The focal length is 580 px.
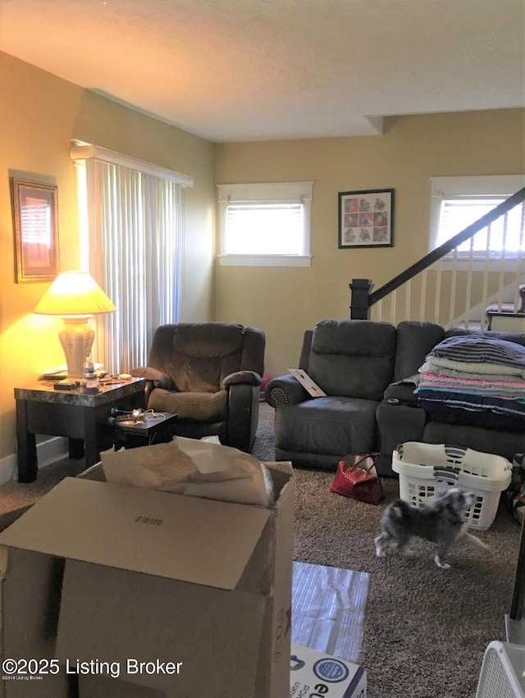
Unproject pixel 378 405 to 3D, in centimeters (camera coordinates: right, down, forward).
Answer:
(74, 36, 371)

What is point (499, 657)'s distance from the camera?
1.21 metres

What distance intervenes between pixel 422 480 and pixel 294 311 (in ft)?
10.6

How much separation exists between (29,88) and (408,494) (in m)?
3.23

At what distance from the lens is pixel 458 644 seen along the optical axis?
2.04 metres

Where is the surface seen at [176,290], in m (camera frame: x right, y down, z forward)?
(-0.77, -0.53, 5.29)

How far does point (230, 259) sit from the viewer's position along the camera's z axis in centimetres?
612

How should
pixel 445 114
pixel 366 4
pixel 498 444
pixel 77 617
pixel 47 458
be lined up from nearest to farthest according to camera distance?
pixel 77 617 < pixel 366 4 < pixel 498 444 < pixel 47 458 < pixel 445 114

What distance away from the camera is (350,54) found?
10.9 ft

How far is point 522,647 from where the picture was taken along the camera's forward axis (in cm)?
124

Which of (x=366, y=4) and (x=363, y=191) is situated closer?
(x=366, y=4)

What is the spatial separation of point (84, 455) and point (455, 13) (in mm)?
3383

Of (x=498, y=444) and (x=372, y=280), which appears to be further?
(x=372, y=280)

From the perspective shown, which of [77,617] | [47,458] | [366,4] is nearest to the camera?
[77,617]

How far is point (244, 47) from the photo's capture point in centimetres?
321

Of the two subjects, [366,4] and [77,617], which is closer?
[77,617]

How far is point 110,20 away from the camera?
9.31ft

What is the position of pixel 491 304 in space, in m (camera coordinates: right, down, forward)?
(1.99, -0.38, 5.06)

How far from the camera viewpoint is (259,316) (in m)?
6.10

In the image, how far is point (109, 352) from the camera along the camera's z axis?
435 centimetres

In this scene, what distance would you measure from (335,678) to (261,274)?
4859 mm

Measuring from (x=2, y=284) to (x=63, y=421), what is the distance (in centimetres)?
88

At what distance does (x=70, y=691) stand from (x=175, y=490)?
45cm
